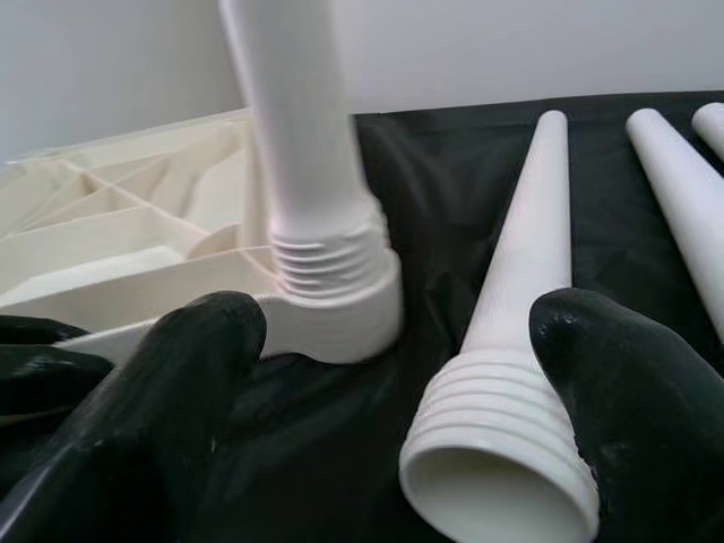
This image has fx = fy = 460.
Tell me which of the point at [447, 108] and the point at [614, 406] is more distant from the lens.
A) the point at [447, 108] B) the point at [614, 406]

A

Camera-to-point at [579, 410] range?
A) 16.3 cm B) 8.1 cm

B

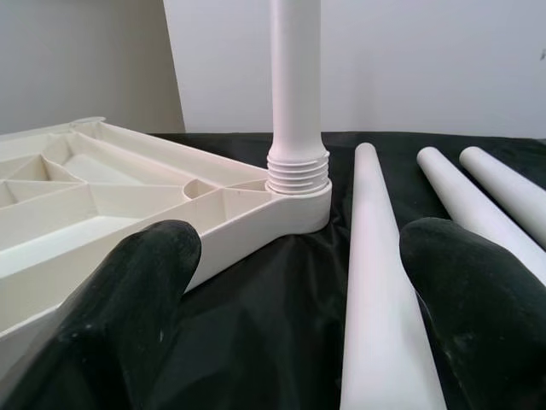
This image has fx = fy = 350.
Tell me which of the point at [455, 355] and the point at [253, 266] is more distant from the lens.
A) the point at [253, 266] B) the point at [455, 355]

A

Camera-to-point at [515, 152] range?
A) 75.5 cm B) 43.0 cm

B

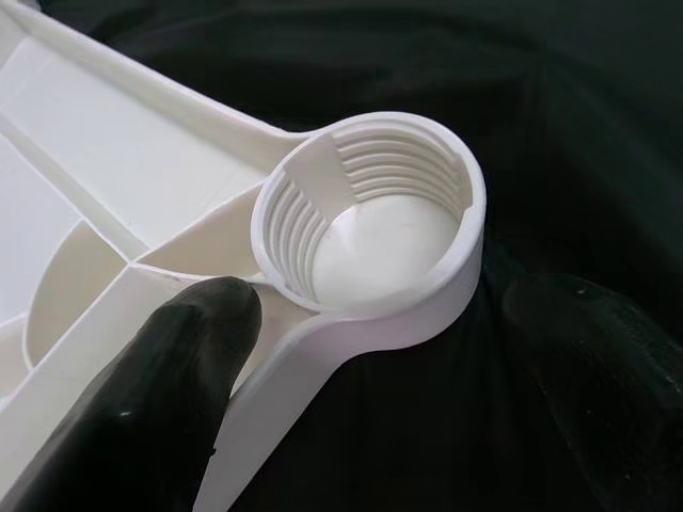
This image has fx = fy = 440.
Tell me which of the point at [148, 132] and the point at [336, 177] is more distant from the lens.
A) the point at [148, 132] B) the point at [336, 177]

A

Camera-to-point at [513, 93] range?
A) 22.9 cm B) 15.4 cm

B

